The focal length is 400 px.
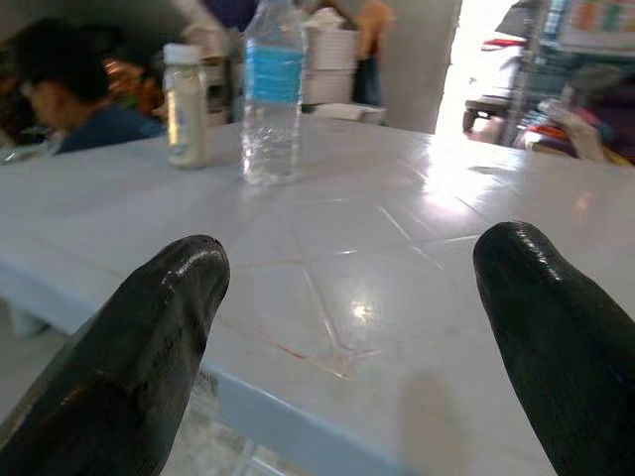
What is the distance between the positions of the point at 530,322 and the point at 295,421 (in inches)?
5.32

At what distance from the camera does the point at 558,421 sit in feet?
0.230

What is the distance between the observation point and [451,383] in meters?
0.203

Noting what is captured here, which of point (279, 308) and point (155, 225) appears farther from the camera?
point (155, 225)

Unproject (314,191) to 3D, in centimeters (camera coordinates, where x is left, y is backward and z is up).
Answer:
(0.4, -45.2, 4.6)

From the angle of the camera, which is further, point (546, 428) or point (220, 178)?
point (220, 178)

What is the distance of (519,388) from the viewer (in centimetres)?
8.2

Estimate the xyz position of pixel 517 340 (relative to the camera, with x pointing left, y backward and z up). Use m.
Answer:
(-0.041, -0.083, -0.022)

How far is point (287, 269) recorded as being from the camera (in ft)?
0.956

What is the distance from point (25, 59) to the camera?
0.836 meters

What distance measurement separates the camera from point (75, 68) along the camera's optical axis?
0.871 m

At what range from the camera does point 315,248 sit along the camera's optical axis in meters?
0.325

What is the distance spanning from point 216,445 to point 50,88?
0.881m

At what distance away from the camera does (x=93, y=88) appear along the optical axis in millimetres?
897

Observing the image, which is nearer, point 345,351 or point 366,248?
point 345,351

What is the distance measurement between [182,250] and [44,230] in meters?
0.298

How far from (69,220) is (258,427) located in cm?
25.1

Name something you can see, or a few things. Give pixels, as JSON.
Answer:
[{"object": "water bottle", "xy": [269, 94]}]
